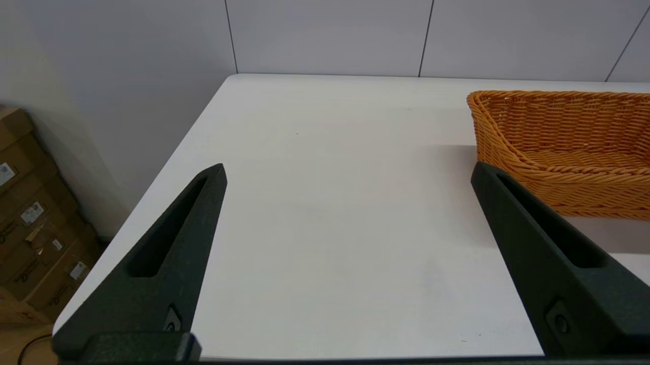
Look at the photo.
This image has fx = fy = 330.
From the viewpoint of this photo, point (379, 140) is 515 mm away.
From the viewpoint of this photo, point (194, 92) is 712 mm away.
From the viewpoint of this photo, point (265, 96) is 616 mm away.
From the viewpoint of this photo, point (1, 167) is 743 mm away.
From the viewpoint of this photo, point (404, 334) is 284 mm away.
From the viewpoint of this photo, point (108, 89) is 708 mm away.
